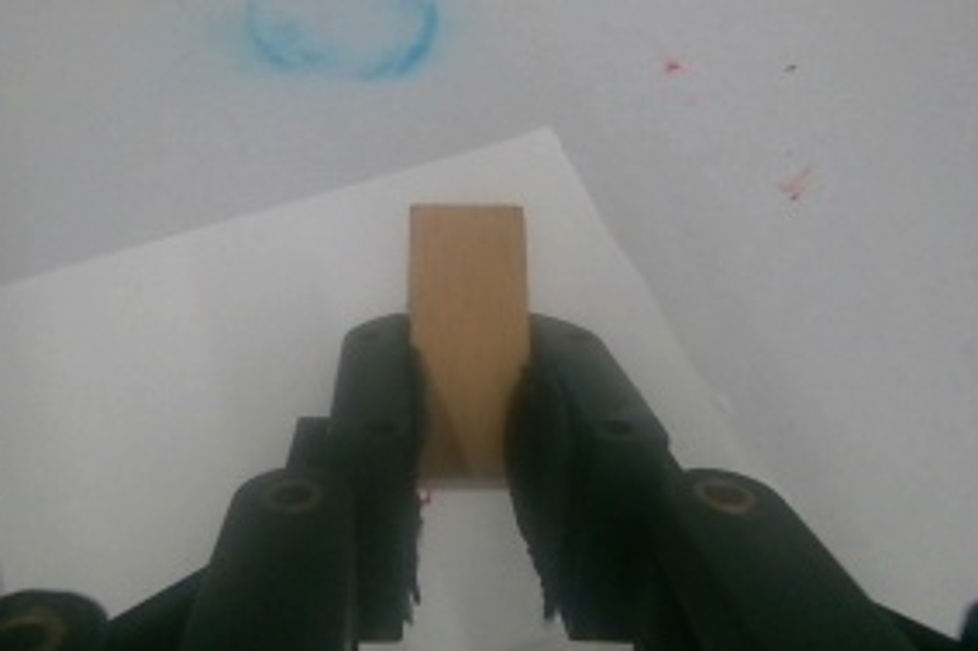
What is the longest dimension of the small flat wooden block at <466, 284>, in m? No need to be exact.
0.04 m.
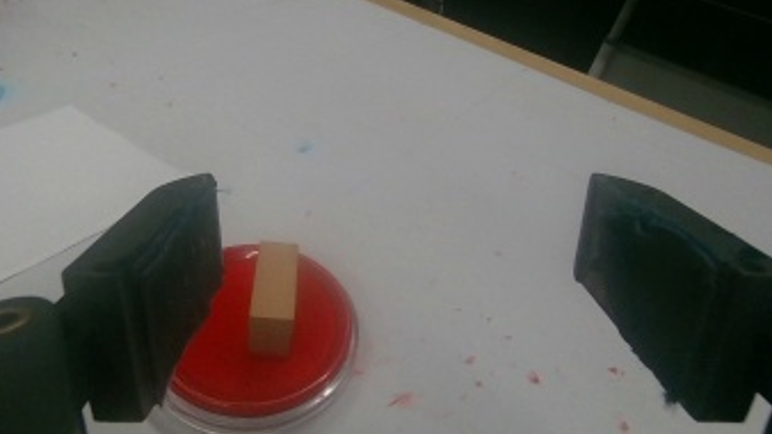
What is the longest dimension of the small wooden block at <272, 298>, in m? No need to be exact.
0.04 m.
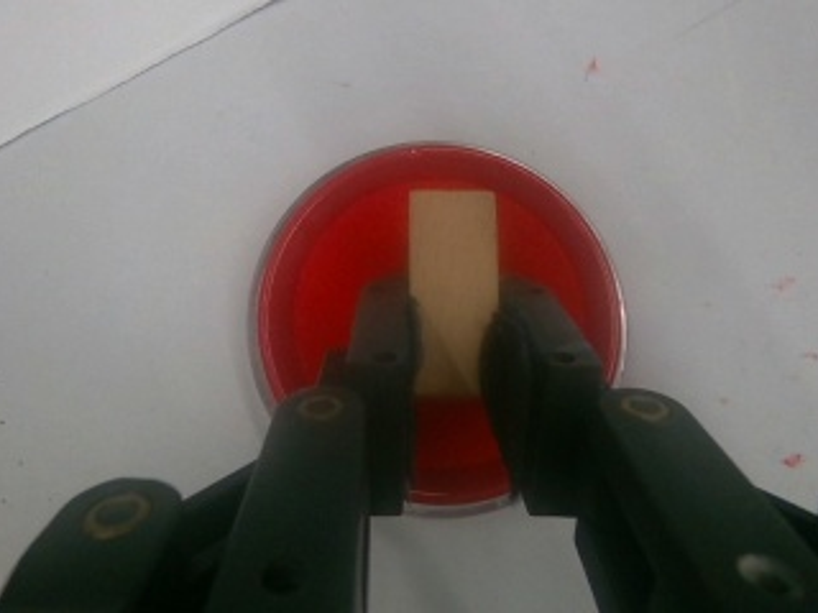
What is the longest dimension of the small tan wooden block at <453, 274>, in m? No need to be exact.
0.03 m.
